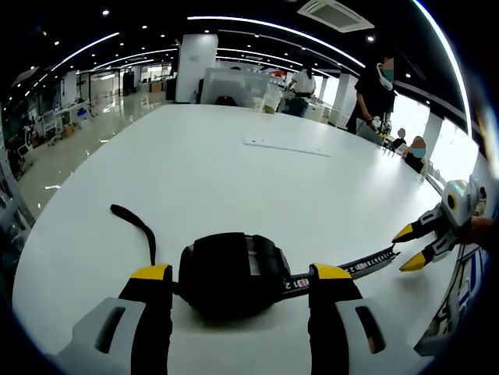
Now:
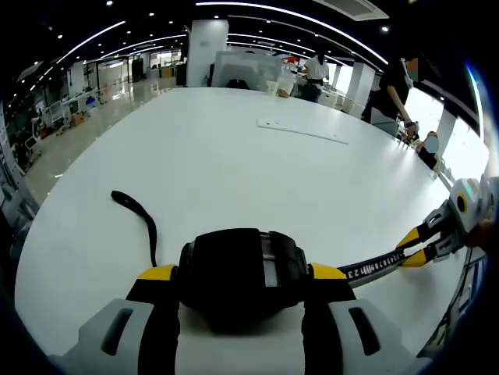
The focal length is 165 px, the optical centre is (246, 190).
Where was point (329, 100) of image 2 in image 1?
[315, 113]
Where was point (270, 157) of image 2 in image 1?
[257, 173]
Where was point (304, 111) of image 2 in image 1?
[290, 126]
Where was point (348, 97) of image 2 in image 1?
[335, 108]
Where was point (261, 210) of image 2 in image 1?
[249, 221]
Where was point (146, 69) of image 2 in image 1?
[136, 83]
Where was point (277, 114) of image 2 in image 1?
[263, 130]
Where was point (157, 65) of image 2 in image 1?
[148, 79]
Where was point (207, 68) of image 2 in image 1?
[195, 83]
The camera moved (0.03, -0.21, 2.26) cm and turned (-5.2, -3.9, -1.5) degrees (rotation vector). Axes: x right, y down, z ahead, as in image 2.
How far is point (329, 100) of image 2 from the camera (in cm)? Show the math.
In image 1: (315, 113)
Lens distortion: too large to triangulate
Depth: about 302.4 cm
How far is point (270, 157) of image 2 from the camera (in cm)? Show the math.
In image 1: (257, 173)
Lens distortion: small
With the camera's turn undone = (257, 173) rotated by (5.2, 3.9, 1.5) degrees = (269, 158)
Shift in x = 269 - 270 = -1 px, too small to triangulate
Depth: about 31.6 cm
